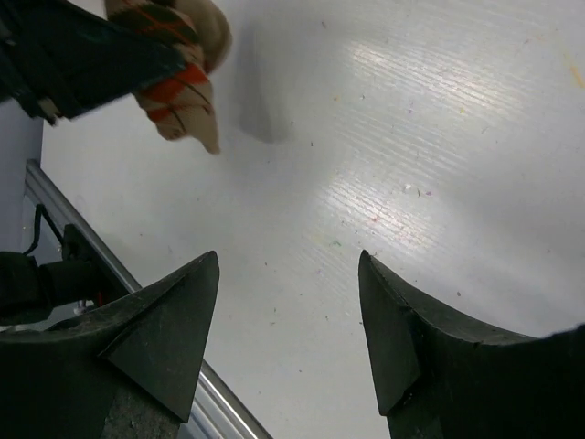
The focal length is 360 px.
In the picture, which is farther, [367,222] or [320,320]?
[320,320]

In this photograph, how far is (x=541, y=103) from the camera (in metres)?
0.191

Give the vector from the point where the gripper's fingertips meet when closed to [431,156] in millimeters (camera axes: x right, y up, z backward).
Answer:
(89, 57, -79)

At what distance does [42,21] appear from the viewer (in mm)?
204

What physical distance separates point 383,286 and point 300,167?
19.9 centimetres

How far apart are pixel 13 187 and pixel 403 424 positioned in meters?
0.808

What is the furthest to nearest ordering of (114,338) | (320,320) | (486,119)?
(320,320), (486,119), (114,338)

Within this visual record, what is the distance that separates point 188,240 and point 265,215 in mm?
121

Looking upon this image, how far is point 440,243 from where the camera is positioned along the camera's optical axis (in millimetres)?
232

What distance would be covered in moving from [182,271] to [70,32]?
186mm

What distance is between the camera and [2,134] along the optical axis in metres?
0.604

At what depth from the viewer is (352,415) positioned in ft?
0.953

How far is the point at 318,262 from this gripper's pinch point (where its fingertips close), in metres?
0.146

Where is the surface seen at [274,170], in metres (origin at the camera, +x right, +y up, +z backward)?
(-0.022, 0.040, -0.309)

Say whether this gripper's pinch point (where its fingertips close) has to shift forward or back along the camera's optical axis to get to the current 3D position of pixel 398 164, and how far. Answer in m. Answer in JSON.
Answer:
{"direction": "forward", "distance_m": 0.093}

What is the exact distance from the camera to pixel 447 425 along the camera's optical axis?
6.5 cm

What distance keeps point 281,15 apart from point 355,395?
0.309m

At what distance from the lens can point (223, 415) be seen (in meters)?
0.389

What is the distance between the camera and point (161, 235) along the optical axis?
42.7cm

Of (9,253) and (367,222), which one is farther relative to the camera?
(9,253)

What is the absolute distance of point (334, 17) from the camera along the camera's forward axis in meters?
0.258

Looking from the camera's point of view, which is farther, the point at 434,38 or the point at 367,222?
the point at 367,222

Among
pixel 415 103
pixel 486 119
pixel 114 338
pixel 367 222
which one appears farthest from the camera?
pixel 367 222

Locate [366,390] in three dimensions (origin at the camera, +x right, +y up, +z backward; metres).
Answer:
(0.052, -0.134, -0.279)

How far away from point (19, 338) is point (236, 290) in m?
0.313

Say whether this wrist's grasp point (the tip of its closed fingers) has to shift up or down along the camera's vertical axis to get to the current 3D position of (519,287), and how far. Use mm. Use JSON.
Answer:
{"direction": "down", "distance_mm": 22}

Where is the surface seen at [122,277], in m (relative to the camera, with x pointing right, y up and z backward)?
(-0.242, -0.081, -0.485)
